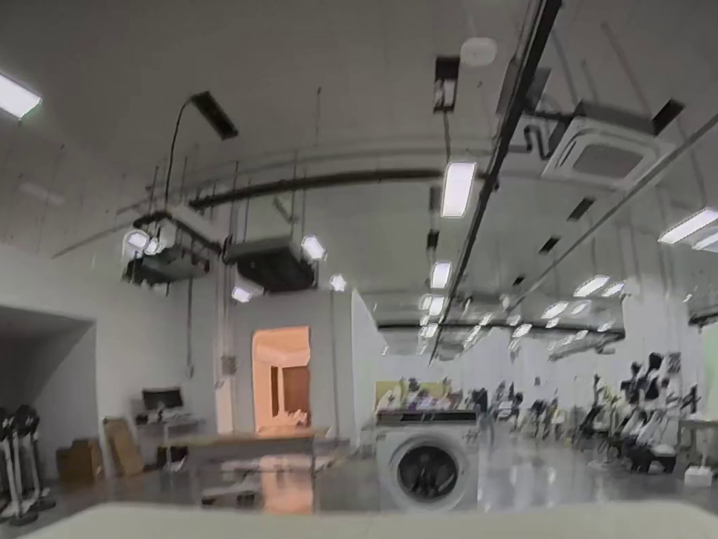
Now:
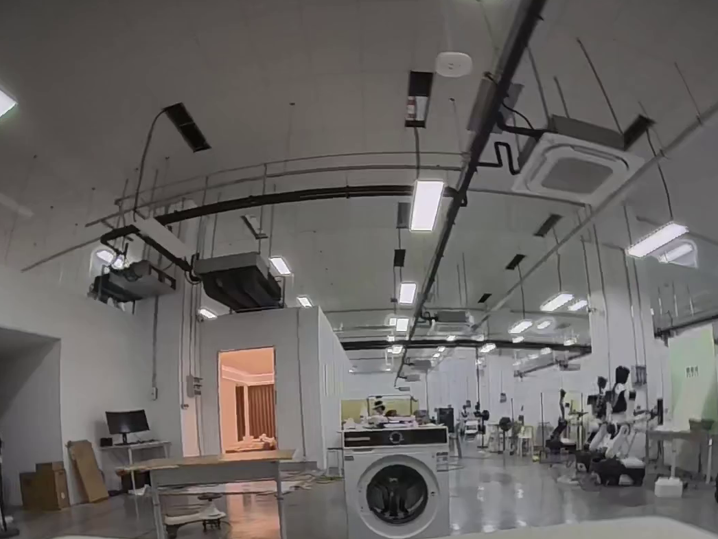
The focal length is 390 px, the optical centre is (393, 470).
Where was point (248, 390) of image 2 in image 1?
[282, 370]
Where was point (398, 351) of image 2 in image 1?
[432, 332]
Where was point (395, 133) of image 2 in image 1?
[423, 118]
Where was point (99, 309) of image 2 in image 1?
[133, 291]
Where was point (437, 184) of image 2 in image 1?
[468, 167]
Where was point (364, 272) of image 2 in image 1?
[397, 254]
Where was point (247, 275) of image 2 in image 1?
[280, 258]
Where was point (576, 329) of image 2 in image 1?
[612, 314]
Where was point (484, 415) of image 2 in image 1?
[518, 397]
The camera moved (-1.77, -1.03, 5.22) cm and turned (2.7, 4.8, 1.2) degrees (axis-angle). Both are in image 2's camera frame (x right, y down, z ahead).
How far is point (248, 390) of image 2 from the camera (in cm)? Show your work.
In image 1: (282, 370)
Lens distortion: too large to triangulate
Depth by eye ≈ 755.7 cm
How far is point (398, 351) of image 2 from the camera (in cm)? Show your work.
In image 1: (432, 332)
Lens distortion: small
Corrected for the turn = (432, 332) rotated by (-2.7, -4.8, -1.2) degrees = (396, 353)
Shift in x = 396 − 398 = -2 px, too small to triangulate
Depth by eye ≈ 840.7 cm
